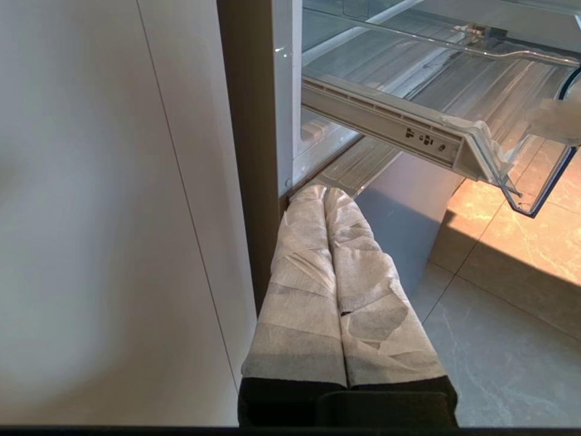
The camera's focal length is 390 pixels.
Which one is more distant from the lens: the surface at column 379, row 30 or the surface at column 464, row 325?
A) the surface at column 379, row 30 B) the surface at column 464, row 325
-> B)
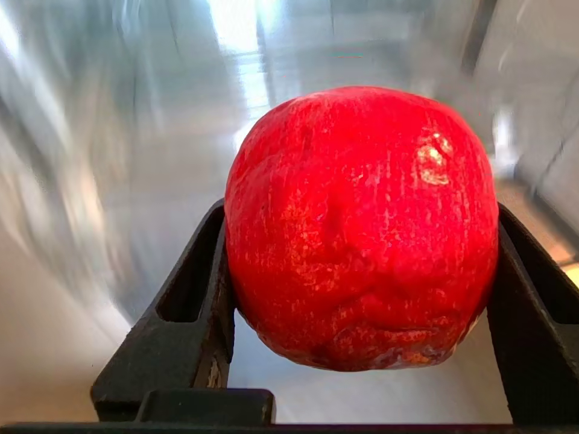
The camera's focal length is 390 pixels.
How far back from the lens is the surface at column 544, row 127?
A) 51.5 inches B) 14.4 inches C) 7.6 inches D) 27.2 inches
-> B)
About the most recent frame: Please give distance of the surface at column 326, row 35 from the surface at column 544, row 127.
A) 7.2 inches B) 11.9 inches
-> B)
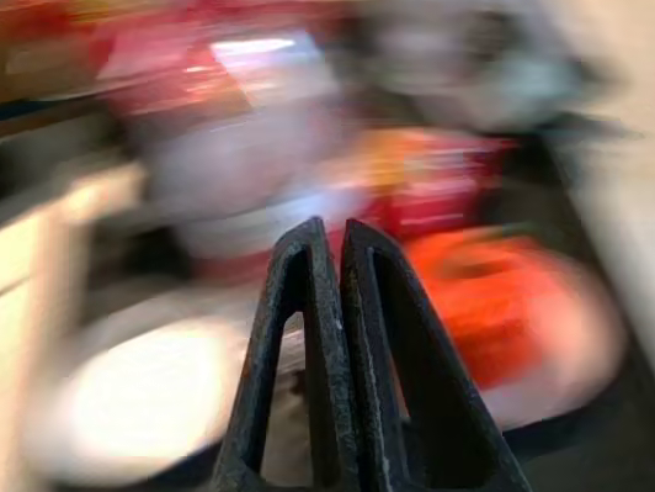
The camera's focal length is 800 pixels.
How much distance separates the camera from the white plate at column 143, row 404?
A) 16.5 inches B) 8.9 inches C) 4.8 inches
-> A)
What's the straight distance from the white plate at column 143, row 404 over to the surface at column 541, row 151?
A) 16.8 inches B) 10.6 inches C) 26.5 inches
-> B)
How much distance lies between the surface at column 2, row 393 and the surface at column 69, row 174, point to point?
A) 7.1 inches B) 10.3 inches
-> A)
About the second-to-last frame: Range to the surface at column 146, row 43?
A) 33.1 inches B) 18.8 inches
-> B)
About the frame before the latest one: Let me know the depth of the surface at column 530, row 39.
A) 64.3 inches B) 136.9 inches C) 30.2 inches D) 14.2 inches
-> D)
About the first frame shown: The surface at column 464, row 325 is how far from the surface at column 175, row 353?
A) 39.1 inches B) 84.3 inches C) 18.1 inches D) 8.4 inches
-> A)
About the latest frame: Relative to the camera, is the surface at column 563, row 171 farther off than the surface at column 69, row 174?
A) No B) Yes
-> A)
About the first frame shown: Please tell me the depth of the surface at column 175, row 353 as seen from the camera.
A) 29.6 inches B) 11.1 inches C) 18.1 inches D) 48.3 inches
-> C)
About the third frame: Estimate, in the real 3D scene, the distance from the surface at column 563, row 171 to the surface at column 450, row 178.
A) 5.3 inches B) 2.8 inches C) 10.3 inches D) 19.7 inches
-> B)
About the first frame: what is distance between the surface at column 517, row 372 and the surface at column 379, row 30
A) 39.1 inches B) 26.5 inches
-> A)
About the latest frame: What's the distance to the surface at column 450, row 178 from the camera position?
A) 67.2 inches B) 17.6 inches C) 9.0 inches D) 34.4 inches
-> B)
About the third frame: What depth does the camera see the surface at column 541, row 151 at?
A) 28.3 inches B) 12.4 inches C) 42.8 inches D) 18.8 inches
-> D)
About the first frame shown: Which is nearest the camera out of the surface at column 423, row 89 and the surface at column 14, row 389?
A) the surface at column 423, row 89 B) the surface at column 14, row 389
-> B)
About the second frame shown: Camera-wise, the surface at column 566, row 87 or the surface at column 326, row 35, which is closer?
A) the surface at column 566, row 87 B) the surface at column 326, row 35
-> A)
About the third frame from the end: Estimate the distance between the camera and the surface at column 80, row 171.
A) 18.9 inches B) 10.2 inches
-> B)
